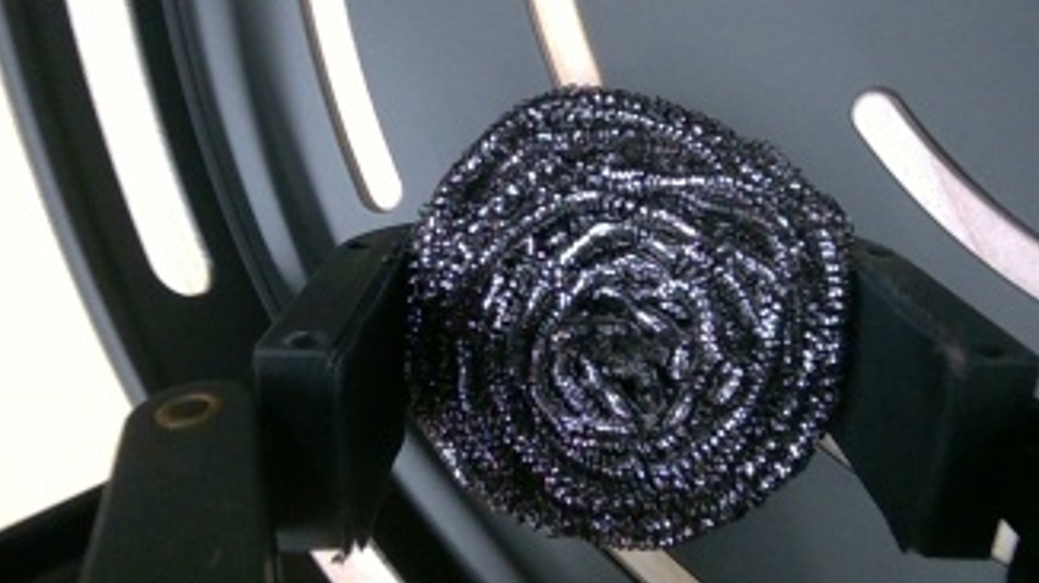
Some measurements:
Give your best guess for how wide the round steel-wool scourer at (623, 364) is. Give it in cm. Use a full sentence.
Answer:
The breadth of the round steel-wool scourer at (623, 364) is about 4.5 cm.
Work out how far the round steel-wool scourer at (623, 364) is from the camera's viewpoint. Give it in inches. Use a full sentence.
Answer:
From the viewpoint of this photo, the round steel-wool scourer at (623, 364) is 2.6 in away.
